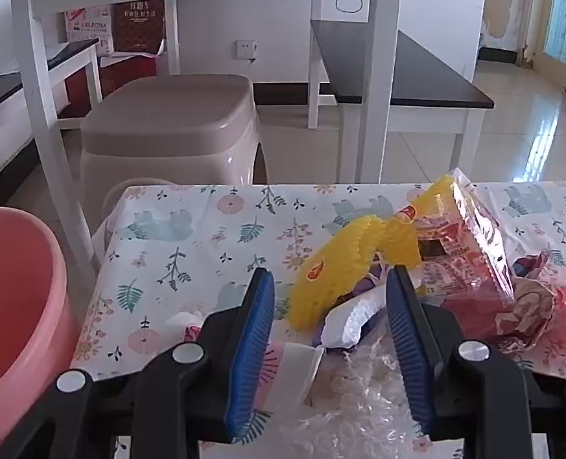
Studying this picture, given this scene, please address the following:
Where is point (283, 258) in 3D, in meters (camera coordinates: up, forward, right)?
(-0.023, 0.311, 0.000)

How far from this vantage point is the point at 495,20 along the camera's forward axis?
8.288 ft

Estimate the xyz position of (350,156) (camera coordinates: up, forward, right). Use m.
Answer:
(0.137, 0.737, 0.126)

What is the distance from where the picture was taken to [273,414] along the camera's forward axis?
0.677 ft

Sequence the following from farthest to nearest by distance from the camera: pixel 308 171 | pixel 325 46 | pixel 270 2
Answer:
pixel 270 2
pixel 308 171
pixel 325 46

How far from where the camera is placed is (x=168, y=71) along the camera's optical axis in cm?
153.5

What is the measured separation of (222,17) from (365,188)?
1536mm

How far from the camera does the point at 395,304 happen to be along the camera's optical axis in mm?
108

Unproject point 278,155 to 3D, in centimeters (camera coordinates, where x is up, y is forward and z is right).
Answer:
(27.4, 146.4, -1.8)

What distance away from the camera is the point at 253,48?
5.454 feet

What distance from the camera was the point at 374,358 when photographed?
0.637 ft

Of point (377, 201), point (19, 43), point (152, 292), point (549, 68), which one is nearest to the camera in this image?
point (152, 292)

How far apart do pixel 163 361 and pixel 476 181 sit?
4.810 feet

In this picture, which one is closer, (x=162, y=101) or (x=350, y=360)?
(x=350, y=360)

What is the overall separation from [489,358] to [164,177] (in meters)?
0.54

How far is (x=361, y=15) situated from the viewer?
146.3 centimetres

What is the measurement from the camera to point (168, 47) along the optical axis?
4.811 ft

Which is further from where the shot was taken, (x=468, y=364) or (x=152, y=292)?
(x=152, y=292)

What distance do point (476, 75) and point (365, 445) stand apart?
2833 mm

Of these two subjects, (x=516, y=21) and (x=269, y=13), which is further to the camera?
(x=516, y=21)

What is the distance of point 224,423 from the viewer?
0.225ft

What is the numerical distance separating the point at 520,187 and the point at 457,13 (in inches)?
63.08

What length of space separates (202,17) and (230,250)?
1585mm
